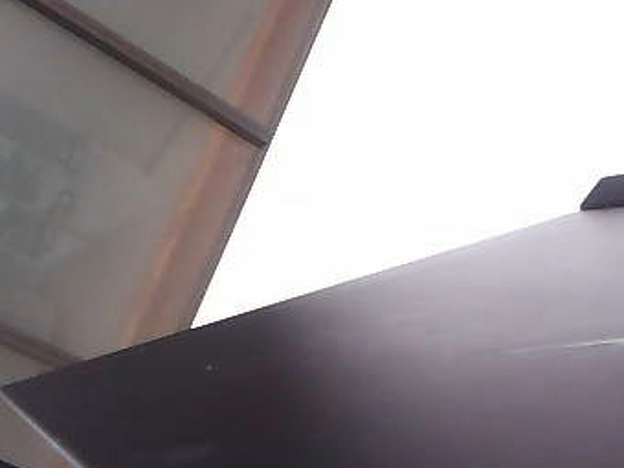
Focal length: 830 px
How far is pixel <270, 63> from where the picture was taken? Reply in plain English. Depth: 2.86 m.
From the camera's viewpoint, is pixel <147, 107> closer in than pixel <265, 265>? nope
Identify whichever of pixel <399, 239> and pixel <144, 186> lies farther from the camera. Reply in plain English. It would be pixel <144, 186>.
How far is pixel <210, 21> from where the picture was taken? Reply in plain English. It's 2.78 m away.
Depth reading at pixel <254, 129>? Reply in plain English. That's 2.79 m.
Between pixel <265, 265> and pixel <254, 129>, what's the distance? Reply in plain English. About 2.14 m, straight-line.
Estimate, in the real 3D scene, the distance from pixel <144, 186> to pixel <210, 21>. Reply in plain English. Roughly 0.60 m in a straight line.
